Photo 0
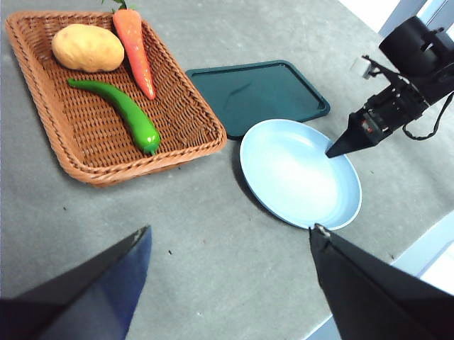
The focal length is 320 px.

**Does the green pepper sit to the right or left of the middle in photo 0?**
left

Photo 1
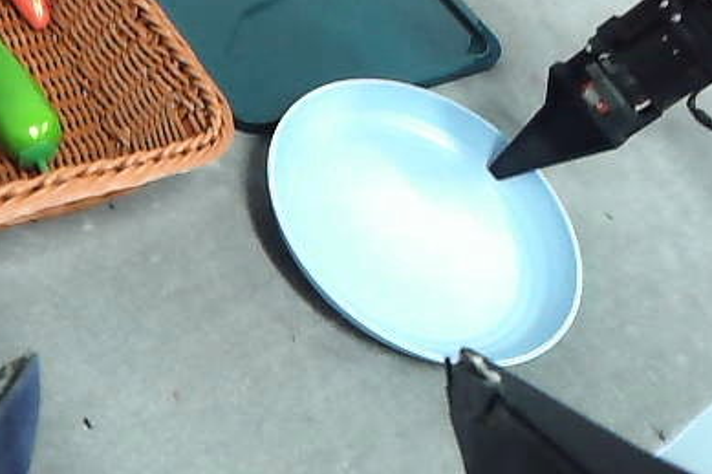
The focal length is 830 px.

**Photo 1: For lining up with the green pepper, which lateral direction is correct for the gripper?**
left

